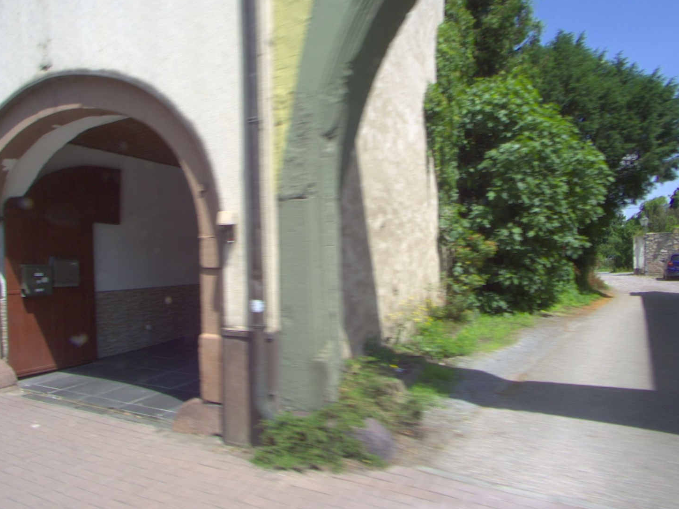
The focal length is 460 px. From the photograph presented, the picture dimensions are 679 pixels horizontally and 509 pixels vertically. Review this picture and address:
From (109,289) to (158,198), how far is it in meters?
1.87

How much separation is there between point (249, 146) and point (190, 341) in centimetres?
584

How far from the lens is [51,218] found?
6247 millimetres

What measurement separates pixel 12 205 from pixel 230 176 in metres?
4.04

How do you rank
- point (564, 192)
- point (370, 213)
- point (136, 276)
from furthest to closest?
point (564, 192)
point (136, 276)
point (370, 213)

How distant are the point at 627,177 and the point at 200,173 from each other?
12.8m

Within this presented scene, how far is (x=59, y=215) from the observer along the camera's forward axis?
632cm

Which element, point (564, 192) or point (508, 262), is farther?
point (508, 262)

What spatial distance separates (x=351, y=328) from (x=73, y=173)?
4840 millimetres

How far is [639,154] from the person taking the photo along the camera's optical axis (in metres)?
12.5

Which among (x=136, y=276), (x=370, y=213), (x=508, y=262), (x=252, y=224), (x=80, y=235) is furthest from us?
(x=508, y=262)

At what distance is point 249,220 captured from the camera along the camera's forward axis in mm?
3381

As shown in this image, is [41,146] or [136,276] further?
[136,276]

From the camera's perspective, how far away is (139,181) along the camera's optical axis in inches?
308

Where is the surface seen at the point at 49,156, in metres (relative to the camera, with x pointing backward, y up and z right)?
(-5.65, 1.20, -3.68)

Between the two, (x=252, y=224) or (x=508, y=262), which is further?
(x=508, y=262)

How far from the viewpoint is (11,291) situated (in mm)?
5689

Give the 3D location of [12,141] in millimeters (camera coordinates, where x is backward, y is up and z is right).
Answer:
(-4960, 1216, -3650)

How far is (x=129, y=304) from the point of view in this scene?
749 cm

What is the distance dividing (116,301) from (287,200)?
5152 mm

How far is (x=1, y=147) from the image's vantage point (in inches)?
198

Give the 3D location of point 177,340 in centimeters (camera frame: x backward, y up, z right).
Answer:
(-831, -154, -300)

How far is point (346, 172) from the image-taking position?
3.85 meters
